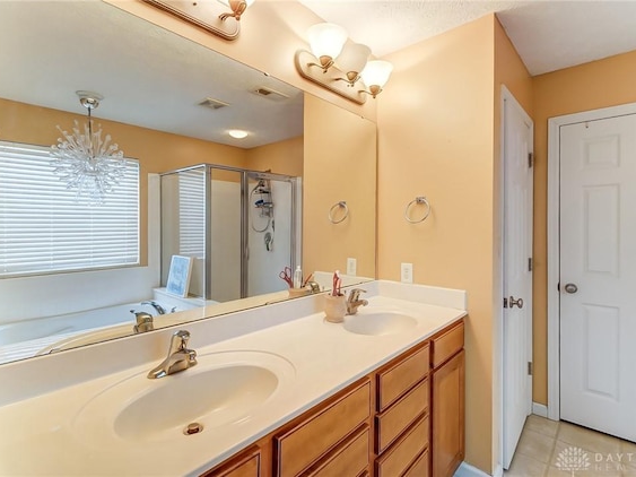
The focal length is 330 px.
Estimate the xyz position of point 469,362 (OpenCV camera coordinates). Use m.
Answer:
(0.79, 0.65, 1.71)

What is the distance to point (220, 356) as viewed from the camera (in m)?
1.12

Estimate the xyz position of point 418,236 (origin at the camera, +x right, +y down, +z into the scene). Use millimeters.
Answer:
(580, -10, 1887)

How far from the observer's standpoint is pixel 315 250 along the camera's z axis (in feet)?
5.84

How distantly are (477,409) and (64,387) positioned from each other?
1770 millimetres

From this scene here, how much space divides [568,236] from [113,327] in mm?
2619

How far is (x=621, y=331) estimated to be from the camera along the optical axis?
2021 mm

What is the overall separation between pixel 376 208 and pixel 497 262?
0.75 meters

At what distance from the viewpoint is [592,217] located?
2.11m

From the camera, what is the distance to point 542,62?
6.91ft

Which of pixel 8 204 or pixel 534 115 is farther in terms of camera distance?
pixel 534 115

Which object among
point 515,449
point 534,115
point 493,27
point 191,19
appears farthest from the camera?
point 534,115

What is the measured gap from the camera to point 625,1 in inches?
60.4

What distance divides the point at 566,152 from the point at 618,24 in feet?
2.39

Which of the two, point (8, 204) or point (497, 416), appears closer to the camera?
point (8, 204)

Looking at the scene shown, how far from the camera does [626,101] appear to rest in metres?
1.99

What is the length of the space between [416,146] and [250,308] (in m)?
1.29

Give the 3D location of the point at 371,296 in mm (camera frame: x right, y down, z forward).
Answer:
(324, 355, 1997)

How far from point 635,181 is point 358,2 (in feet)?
6.33

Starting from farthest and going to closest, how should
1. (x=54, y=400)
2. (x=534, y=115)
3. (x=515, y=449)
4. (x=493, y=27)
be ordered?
(x=534, y=115)
(x=515, y=449)
(x=493, y=27)
(x=54, y=400)

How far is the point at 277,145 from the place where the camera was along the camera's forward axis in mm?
1585

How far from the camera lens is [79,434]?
706 mm

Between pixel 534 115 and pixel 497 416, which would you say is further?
pixel 534 115
